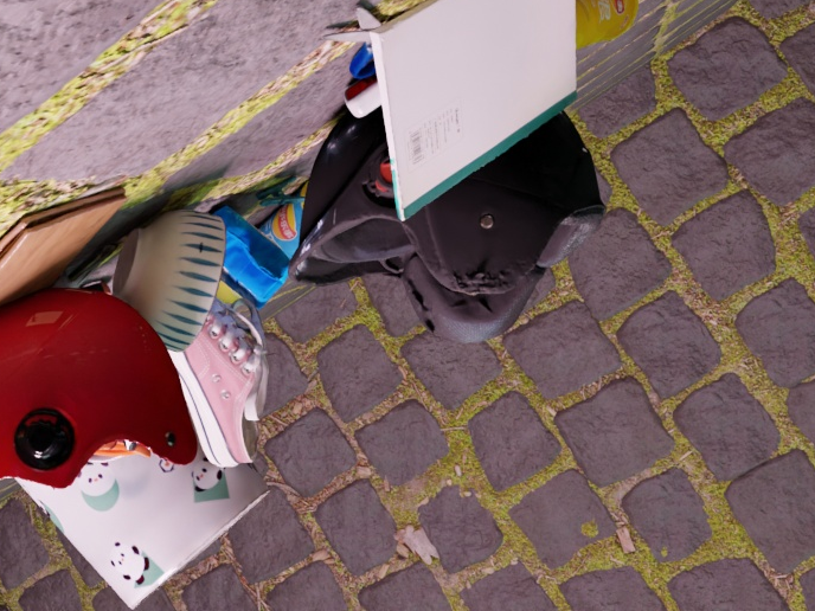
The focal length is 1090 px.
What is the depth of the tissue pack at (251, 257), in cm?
106.1
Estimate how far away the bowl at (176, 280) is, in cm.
87.8
